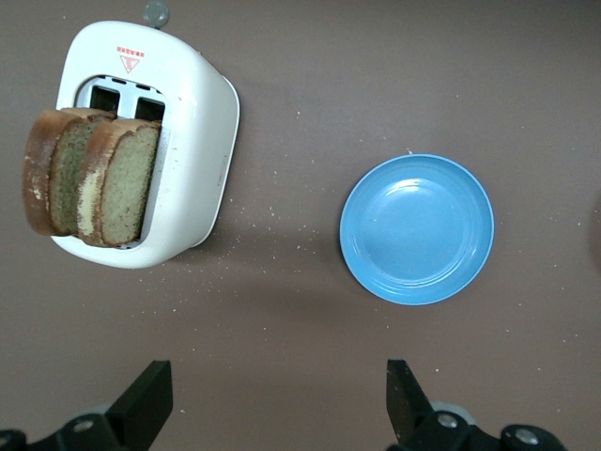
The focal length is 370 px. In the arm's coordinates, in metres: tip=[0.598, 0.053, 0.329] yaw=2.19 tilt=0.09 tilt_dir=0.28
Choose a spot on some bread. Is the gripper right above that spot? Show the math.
Bread: at (117, 164)
Going straight down, the gripper lands at: (303, 232)
Gap right in the picture ≈ -0.132 m
Gap up in the picture ≈ 0.093 m
Picture right, in the arm's axes = (cos(yaw), sin(yaw)) = (cos(2.19), sin(2.19)) = (-0.580, 0.814)
Picture up, in the arm's axes = (-sin(yaw), cos(yaw)) = (-0.814, -0.580)
Move = gap right × picture right + gap up × picture up = -0.132 × (-0.580, 0.814) + 0.093 × (-0.814, -0.580) = (0.001, -0.161) m
Goal = tip + move = (0.598, 0.053) + (0.001, -0.161) = (0.599, -0.108) m
Distance to move = √(0.001² + (-0.161)²) = 0.161 m
Lined up (within 0.02 m)? 0.161 ≥ 0.02, so no
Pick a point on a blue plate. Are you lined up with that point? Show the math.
Blue plate: at (418, 221)
Going straight down, the gripper lands at: (303, 232)
Gap right in the picture ≈ 0.153 m
Gap up in the picture ≈ 0.014 m
Picture right, in the arm's axes = (cos(yaw), sin(yaw)) = (cos(2.19), sin(2.19)) = (-0.580, 0.814)
Picture up, in the arm's axes = (-sin(yaw), cos(yaw)) = (-0.814, -0.580)
Move = gap right × picture right + gap up × picture up = 0.153 × (-0.580, 0.814) + 0.014 × (-0.814, -0.580) = (-0.100, 0.116) m
Goal = tip + move = (0.598, 0.053) + (-0.100, 0.116) = (0.498, 0.169) m
Distance to move = √((-0.100)² + 0.116²) = 0.153 m
Lined up (within 0.02 m)? 0.153 ≥ 0.02, so no
